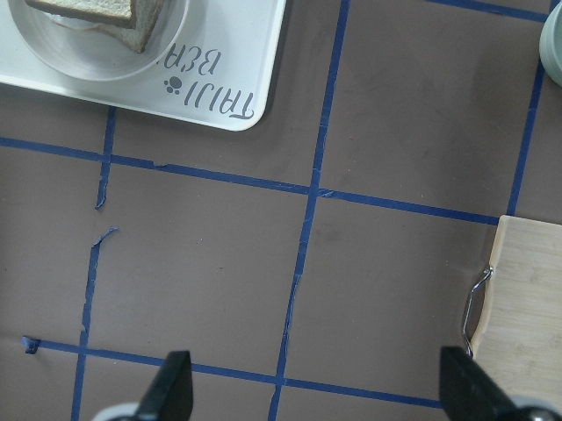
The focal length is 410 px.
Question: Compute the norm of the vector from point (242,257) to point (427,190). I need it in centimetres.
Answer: 23.5

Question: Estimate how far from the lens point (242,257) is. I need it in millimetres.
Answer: 494

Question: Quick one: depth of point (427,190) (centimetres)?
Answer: 48.7

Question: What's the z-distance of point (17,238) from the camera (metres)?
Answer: 0.487

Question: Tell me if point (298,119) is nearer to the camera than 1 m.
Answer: Yes

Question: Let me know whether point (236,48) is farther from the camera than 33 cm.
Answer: Yes

